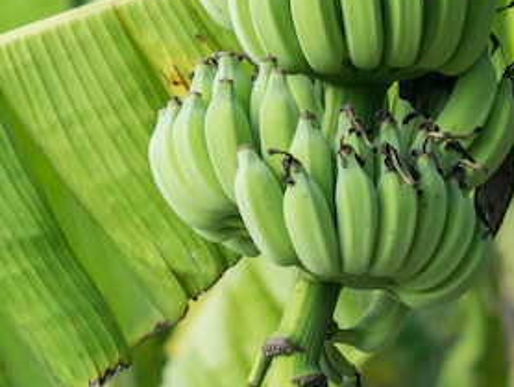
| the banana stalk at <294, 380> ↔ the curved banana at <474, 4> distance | 0.3 metres |
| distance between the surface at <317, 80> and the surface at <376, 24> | 0.1 metres |
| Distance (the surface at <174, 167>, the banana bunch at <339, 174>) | 0.2 metres |
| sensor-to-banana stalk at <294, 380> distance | 1.5 metres |
